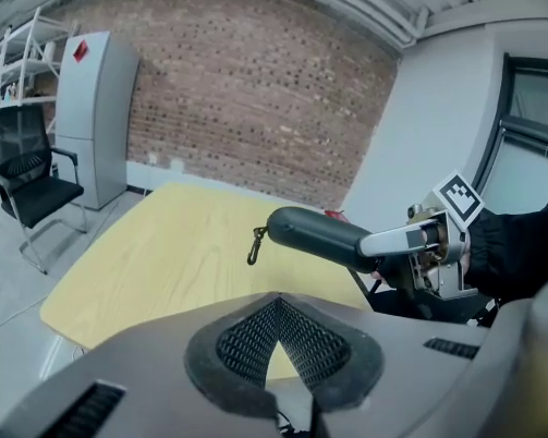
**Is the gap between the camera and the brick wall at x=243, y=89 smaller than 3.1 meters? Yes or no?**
yes

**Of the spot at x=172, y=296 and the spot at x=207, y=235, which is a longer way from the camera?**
I'd go with the spot at x=207, y=235.

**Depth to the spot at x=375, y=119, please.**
Depth: 1.53 meters.

